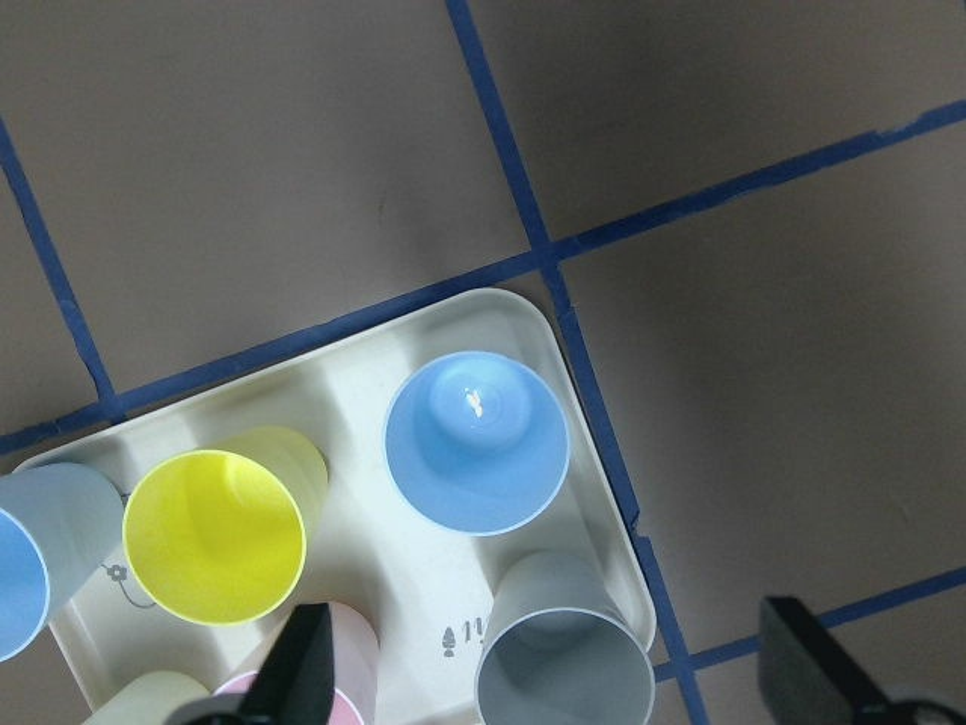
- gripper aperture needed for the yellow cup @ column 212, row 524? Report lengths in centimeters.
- For the yellow cup @ column 212, row 524, the width is 8.5 centimeters.
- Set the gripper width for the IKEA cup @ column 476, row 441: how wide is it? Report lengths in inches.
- The physical width of the IKEA cup @ column 476, row 441 comes out to 3.1 inches.
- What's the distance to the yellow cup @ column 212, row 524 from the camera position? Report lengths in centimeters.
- The estimated depth of the yellow cup @ column 212, row 524 from the camera is 32.5 centimeters.
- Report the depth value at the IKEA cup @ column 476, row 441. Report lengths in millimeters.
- The distance between the lens and the IKEA cup @ column 476, row 441 is 353 millimeters.
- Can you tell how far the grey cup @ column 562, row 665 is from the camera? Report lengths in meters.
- The camera sees the grey cup @ column 562, row 665 at a depth of 0.347 meters.
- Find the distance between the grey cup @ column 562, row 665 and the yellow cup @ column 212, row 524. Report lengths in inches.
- The actual distance between the grey cup @ column 562, row 665 and the yellow cup @ column 212, row 524 is close to 7.2 inches.
